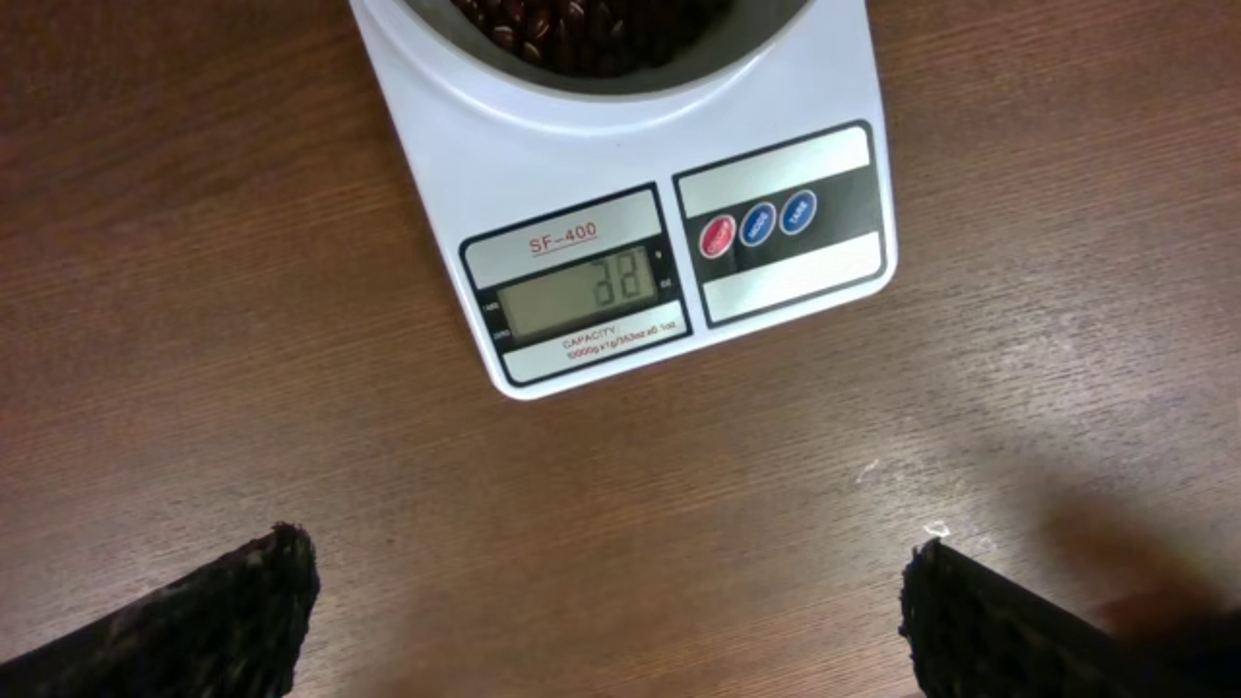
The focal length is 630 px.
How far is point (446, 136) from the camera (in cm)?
19.7
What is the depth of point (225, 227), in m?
0.22
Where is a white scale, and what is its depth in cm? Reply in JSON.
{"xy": [662, 222], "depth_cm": 21.1}
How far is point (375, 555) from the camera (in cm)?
25.4
